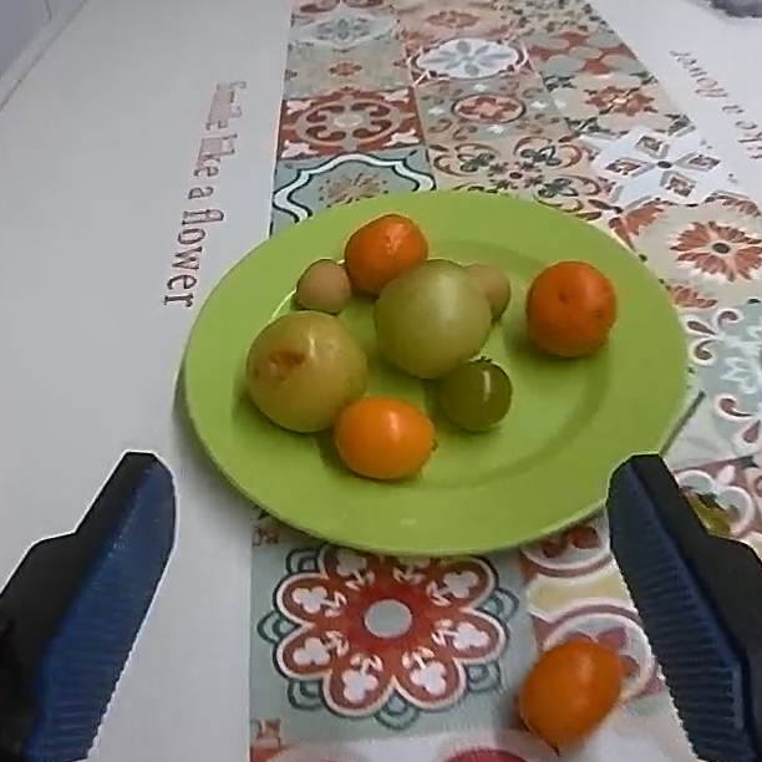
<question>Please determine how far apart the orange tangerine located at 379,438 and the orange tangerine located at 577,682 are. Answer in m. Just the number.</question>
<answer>0.116</answer>
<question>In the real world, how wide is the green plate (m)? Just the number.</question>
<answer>0.218</answer>
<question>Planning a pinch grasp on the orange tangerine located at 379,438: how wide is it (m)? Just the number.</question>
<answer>0.038</answer>
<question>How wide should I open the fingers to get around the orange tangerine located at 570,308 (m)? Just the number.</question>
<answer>0.038</answer>
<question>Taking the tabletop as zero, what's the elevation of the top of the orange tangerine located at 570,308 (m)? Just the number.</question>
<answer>0.042</answer>
